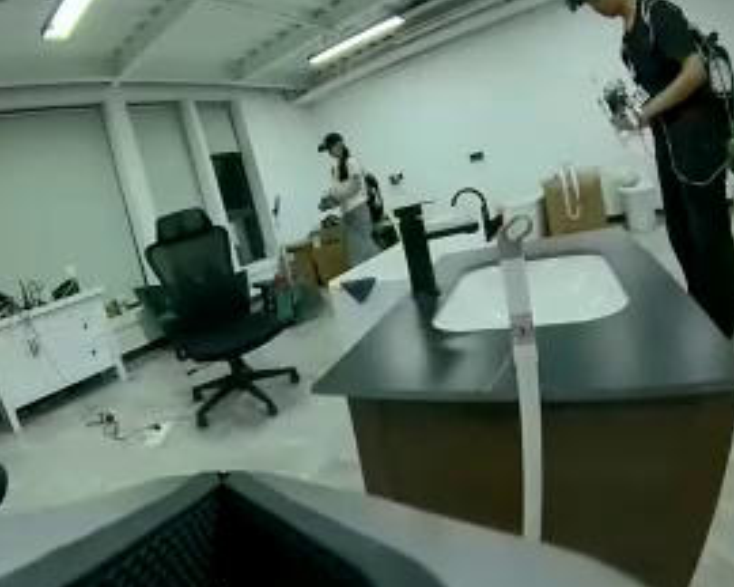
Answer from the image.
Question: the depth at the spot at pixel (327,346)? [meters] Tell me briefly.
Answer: About 2.81 metres.

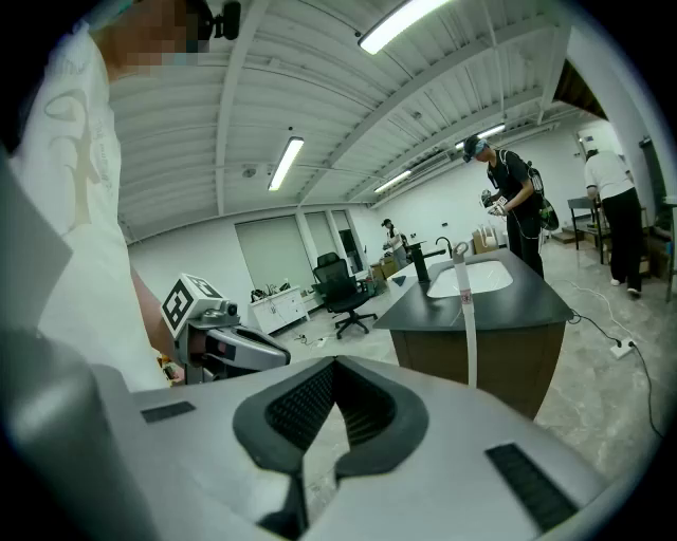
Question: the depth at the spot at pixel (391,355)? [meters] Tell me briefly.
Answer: About 1.35 metres.

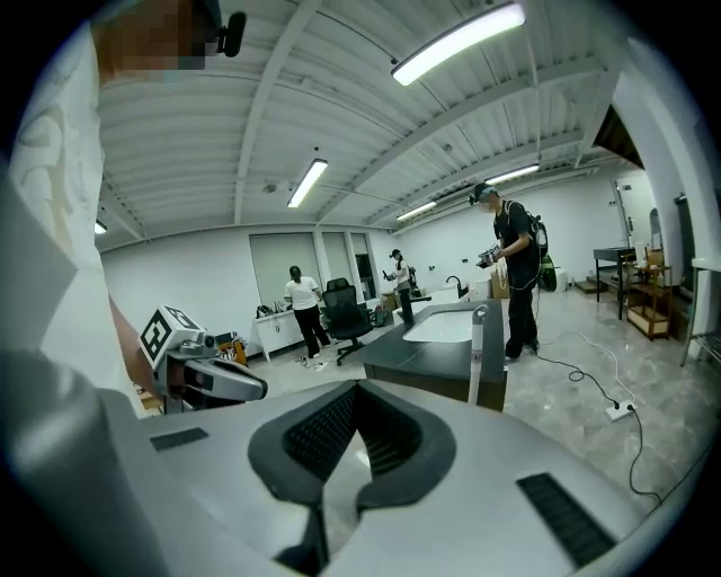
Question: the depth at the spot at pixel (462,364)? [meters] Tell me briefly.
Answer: About 0.38 metres.

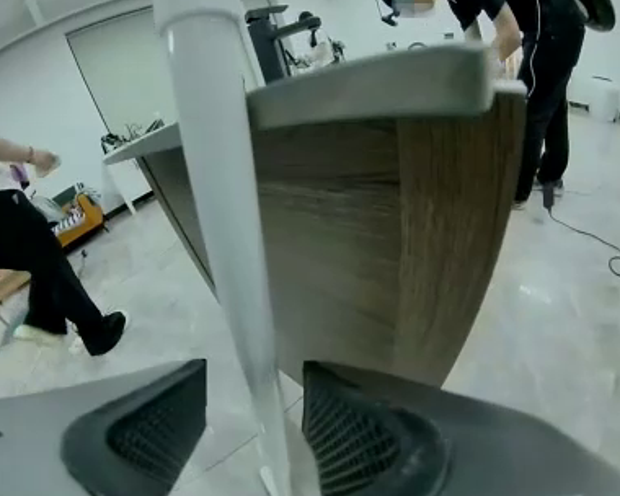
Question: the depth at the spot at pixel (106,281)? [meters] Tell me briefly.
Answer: About 1.39 metres.

